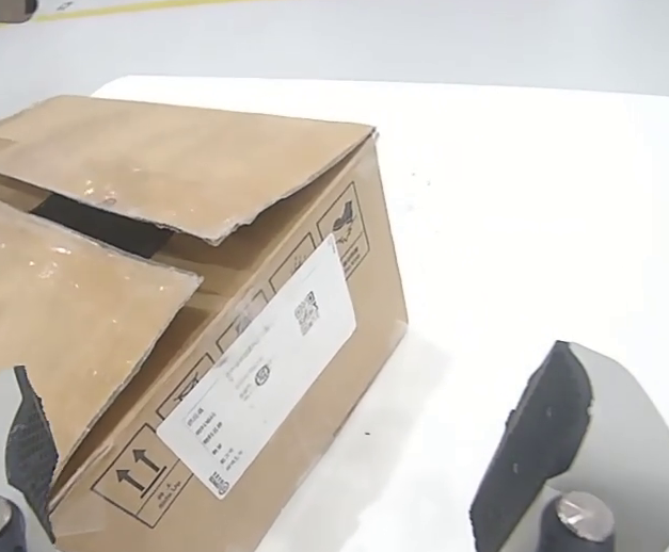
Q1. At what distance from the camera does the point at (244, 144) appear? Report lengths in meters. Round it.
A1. 0.27 m

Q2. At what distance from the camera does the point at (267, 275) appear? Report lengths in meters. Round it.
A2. 0.22 m

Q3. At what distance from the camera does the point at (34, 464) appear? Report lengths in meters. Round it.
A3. 0.09 m

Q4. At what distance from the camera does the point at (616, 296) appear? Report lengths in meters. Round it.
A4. 0.36 m

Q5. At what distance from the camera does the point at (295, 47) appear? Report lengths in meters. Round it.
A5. 2.24 m

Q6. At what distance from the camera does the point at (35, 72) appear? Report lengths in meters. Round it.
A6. 2.89 m

